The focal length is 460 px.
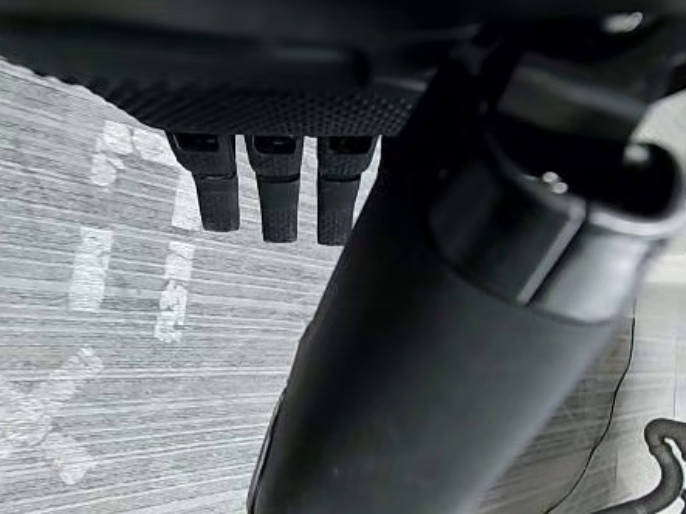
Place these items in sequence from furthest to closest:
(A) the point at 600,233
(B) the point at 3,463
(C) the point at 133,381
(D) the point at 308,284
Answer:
1. (D) the point at 308,284
2. (C) the point at 133,381
3. (B) the point at 3,463
4. (A) the point at 600,233

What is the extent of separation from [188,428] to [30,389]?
225 mm

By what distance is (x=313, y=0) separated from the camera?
46 millimetres

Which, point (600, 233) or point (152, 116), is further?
point (152, 116)

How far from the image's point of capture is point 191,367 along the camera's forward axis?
2.241ft

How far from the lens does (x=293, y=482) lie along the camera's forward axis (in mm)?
61

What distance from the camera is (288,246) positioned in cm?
81.1

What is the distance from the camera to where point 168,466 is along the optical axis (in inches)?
25.66

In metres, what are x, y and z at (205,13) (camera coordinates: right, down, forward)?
(-0.014, -0.025, 0.047)

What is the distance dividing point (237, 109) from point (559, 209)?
5.8 cm

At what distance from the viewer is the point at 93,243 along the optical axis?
1.950 feet

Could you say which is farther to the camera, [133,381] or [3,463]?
[133,381]

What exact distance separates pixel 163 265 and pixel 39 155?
20.9cm

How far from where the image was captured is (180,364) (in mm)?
671

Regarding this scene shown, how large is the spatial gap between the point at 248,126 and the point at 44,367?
0.608m

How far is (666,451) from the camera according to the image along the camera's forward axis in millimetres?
1071

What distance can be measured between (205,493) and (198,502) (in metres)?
0.015

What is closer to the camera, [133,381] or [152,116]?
[152,116]

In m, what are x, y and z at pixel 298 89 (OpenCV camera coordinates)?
(-0.007, -0.025, 0.068)

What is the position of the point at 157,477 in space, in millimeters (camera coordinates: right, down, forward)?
(-268, 319, 642)

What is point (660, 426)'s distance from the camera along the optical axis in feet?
3.567

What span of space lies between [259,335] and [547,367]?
74.2 centimetres

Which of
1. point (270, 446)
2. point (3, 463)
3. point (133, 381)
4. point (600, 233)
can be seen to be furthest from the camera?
point (133, 381)
